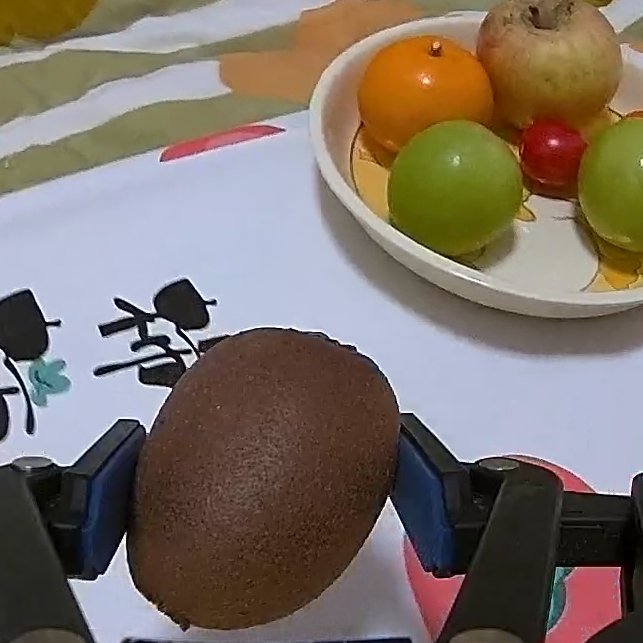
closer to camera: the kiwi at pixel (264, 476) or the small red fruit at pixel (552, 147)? The kiwi is the nearer one.
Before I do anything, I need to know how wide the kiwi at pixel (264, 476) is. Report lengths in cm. That'd be about 4.4 cm.
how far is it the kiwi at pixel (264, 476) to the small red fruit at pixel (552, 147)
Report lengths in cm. Close to 24.0 cm.
